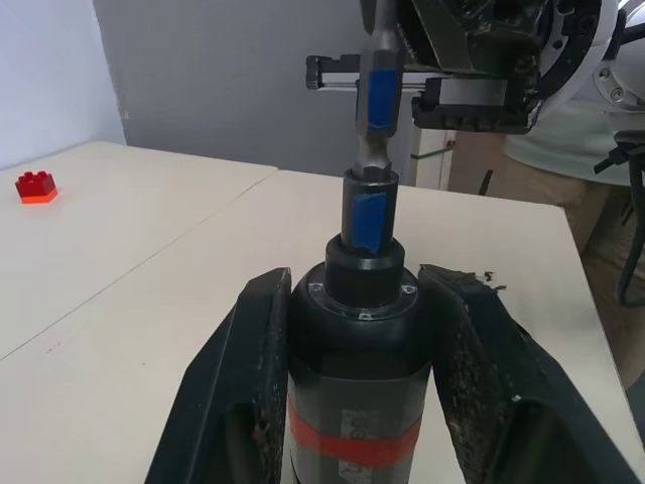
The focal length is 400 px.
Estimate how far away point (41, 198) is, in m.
0.463
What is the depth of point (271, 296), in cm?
7.8
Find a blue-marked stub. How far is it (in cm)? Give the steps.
Location: (368, 211)
Edge pixels: (368, 249), (370, 194)
Span in pixels = √((370 − 368)² + (249 − 194)²) = 55 px
True span ≈ 1.1 cm
Depth = focal length × true span ÷ span in pixels = 400 × 1.1 ÷ 55 = 8.0 cm
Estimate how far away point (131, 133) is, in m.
0.745
